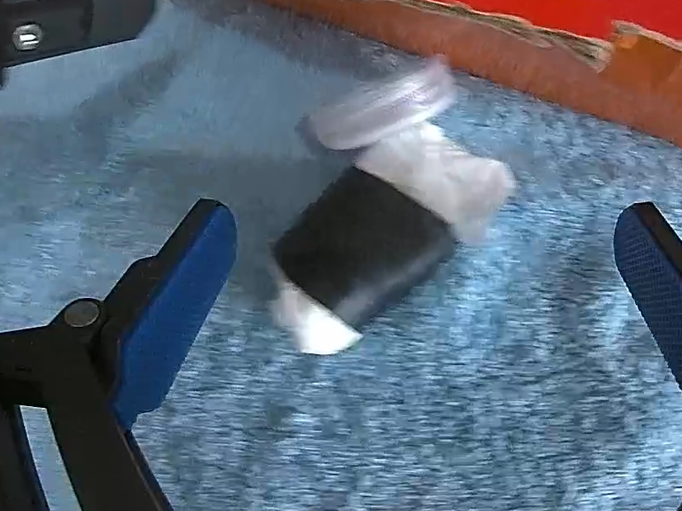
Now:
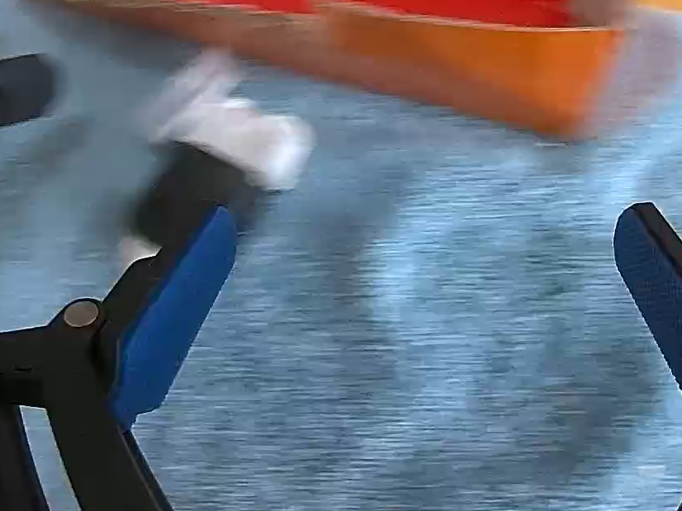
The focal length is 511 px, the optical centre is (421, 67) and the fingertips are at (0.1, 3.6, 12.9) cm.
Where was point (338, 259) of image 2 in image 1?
[568, 307]
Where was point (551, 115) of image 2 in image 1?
out of view
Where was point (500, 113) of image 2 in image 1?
out of view
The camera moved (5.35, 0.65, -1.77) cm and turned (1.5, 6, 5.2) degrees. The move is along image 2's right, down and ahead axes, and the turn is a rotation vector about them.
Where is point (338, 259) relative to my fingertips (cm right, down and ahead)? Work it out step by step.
Same point in image 1: (568, 307)
Lens distortion: too large to triangulate
Estimated depth ≈ 13.5 cm
Right of the camera ≈ -2.3 cm
Down from the camera ≈ 5.4 cm
From the fingertips = (right, down, depth) - fingertips = (-2.3, 5.4, 13.5) - (0.1, 3.6, 12.9) = (-2.4, 1.8, 0.6) cm
If I closed now, would that point be between the fingertips? no
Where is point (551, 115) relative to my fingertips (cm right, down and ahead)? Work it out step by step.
Same point in image 1: out of view, so can't triangulate
Estimated depth ≈ 14.6 cm
Right of the camera = (x - centre x) · depth / focal length = (551 - 421) · 14.6 / 511 = 3.7 cm
Down from the camera = (y - centre y) · depth / focal length = (115 - 67) · 14.6 / 511 = 1.4 cm
From the fingertips = (right, down, depth) - fingertips = (3.7, 1.4, 14.6) - (0.1, 3.6, 12.9) = (3.6, -2.2, 1.7) cm
If I closed now, would that point be between the fingertips? no
